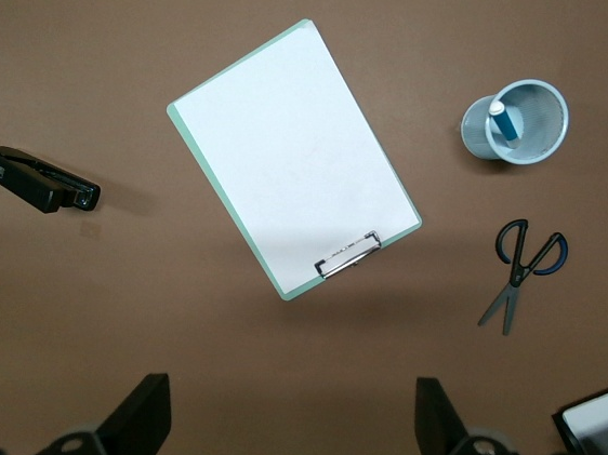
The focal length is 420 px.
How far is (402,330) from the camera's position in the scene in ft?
1.914

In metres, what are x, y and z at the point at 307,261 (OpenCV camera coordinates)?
(0.006, 0.046, 0.579)

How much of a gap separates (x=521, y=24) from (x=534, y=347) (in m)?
0.434

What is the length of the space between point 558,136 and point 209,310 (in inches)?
19.41

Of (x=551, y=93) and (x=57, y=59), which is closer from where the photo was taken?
(x=551, y=93)

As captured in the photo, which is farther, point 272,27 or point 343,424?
point 343,424

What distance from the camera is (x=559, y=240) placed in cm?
54.7

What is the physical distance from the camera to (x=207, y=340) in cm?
60.8

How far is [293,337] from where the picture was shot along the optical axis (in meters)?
0.597

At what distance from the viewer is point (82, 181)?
0.581 meters

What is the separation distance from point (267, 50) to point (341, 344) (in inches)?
16.18

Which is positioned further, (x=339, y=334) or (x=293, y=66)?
(x=339, y=334)

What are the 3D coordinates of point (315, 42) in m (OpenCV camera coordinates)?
(0.015, -0.237, 0.539)

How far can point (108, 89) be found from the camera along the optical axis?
569 millimetres

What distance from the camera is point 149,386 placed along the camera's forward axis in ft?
0.451

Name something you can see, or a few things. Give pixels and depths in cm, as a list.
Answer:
- blue marker (500,121): 45.3 cm

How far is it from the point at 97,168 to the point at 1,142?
0.448 feet

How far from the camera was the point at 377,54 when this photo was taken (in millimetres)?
536
